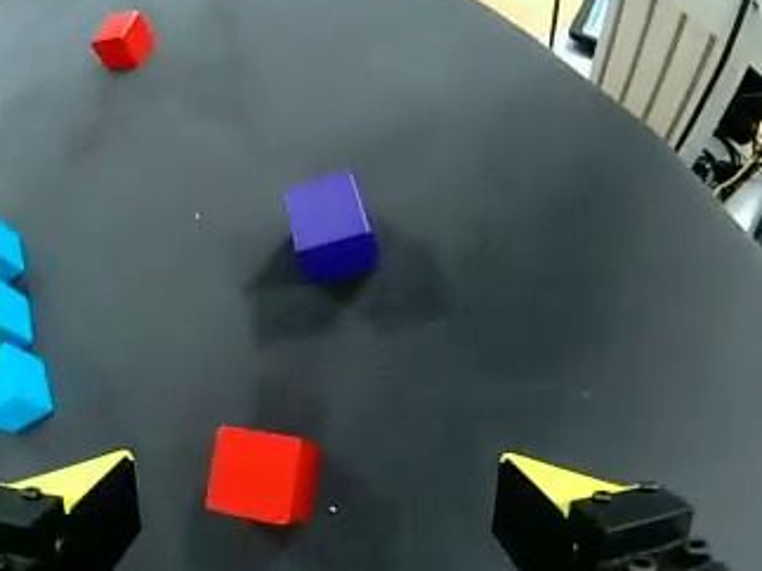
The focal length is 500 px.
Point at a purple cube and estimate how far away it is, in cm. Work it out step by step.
Location: (329, 222)
Opposite edges: (314, 183), (346, 279)
Apparent size = √((346 − 314)² + (279 − 183)²) = 101 px
Real size ≈ 4.2 cm
Distance from the camera = focal length × real size ÷ apparent size = 500 × 4.2 ÷ 101 = 20.8 cm
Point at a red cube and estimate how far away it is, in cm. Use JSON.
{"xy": [260, 470], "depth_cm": 15.6}
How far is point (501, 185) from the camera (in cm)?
21.7
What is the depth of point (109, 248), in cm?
24.9
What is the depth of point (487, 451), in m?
0.170
